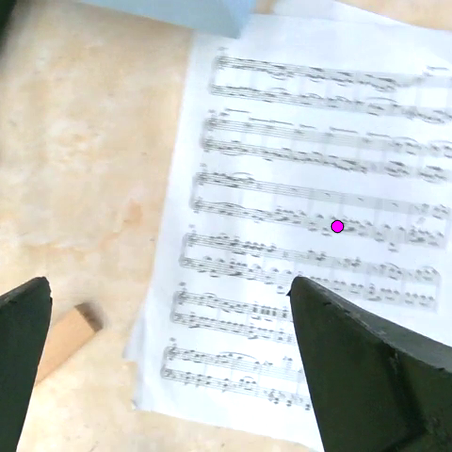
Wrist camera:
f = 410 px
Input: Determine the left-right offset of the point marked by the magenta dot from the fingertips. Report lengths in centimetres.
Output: Estimate: 11.3 cm to the right.
